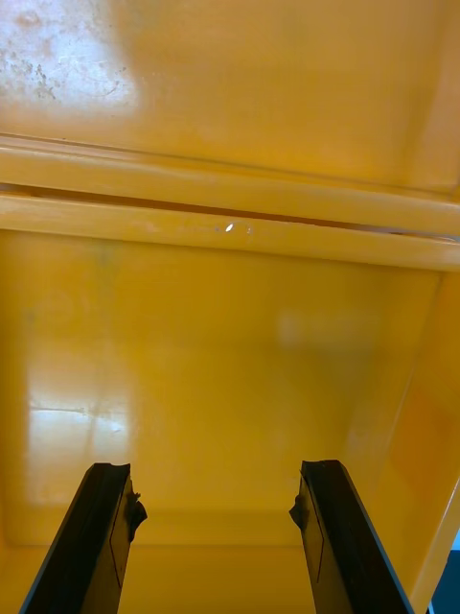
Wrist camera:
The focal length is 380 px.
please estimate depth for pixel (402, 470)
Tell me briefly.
Roughly 28.3 centimetres from the viewpoint.
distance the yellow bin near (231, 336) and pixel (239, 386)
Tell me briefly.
4.0 centimetres or so.
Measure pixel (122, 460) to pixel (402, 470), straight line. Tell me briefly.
Roughly 21.2 centimetres.
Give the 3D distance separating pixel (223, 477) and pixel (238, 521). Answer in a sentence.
I'd say 5.0 centimetres.
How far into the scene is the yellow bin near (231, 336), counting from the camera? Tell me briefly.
Roughly 25.5 centimetres from the viewpoint.
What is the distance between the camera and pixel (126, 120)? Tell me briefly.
Roughly 20.7 centimetres.
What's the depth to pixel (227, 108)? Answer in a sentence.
Its depth is about 20.9 centimetres.
